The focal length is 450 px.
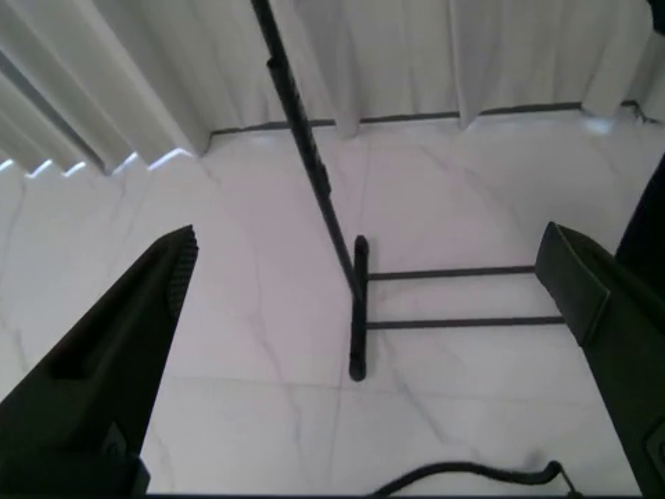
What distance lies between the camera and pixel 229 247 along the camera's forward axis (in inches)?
54.26

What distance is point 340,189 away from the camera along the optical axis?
1418 mm

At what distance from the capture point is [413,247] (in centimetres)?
125.3

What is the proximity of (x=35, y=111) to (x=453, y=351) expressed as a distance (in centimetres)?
153.8

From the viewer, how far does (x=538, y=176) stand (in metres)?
1.297

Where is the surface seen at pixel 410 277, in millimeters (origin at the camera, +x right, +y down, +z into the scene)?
(209, 77, 1202)

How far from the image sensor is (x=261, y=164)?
5.047 feet

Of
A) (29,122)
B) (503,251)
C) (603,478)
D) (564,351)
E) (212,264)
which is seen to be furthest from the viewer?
(29,122)

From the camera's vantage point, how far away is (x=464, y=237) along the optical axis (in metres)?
1.237

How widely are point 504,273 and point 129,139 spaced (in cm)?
128.4

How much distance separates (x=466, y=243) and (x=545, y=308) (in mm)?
262

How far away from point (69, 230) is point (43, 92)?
459 millimetres

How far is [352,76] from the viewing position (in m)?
1.381

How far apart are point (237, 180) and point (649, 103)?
4.164 feet

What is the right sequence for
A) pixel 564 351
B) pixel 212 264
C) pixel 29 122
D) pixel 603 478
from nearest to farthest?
pixel 603 478, pixel 564 351, pixel 212 264, pixel 29 122

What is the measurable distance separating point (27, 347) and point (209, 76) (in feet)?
3.322

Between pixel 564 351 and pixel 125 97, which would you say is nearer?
pixel 564 351

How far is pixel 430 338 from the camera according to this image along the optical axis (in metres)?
1.104

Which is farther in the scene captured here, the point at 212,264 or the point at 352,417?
the point at 212,264

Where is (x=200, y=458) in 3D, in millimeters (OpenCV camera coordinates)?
(-314, 497, 1059)

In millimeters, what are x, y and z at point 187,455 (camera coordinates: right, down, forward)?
(-347, 495, 1068)

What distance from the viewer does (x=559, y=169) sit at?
1295 millimetres

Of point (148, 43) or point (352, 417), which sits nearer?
point (352, 417)
